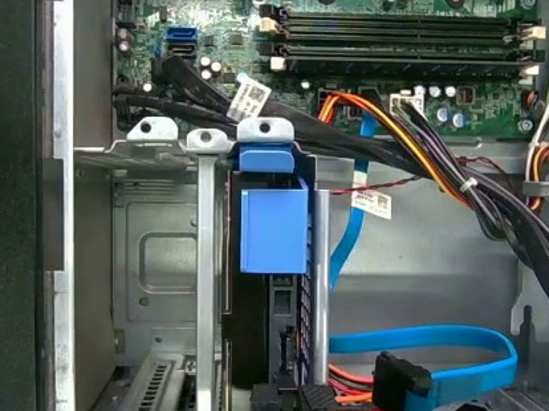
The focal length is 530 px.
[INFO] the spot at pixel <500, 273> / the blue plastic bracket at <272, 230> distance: 22.6 cm
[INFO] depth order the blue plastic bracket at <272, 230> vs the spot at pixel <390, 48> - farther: The spot at pixel <390, 48>
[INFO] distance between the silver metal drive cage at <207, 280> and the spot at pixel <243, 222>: 2.2 cm
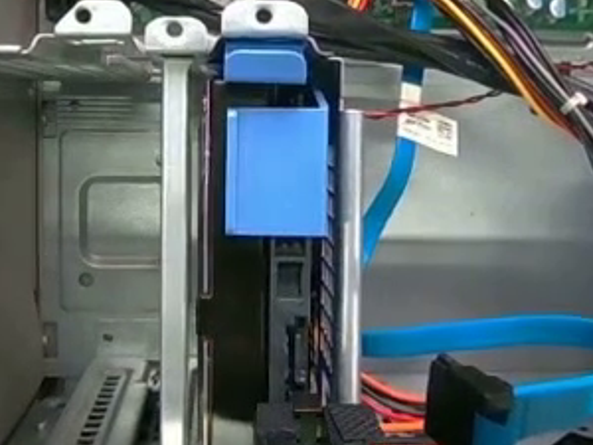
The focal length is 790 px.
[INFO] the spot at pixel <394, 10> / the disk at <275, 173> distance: 14.6 cm
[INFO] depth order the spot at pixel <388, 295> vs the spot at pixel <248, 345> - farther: The spot at pixel <388, 295>
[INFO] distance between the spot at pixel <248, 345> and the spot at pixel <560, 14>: 19.9 cm
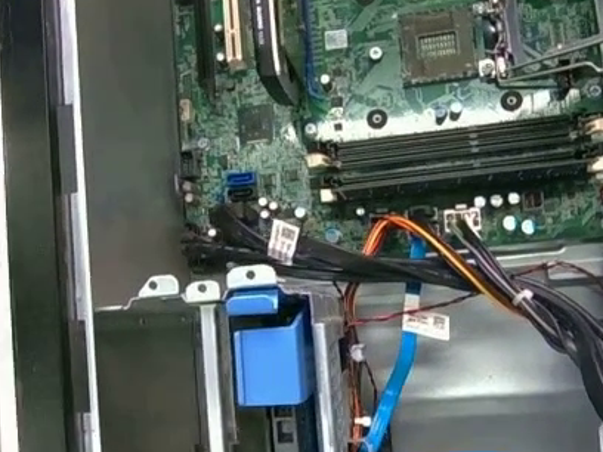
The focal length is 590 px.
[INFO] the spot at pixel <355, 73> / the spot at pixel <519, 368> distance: 19.7 cm
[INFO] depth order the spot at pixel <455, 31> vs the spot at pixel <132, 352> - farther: The spot at pixel <455, 31>
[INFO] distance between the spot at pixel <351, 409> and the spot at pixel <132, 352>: 10.7 cm
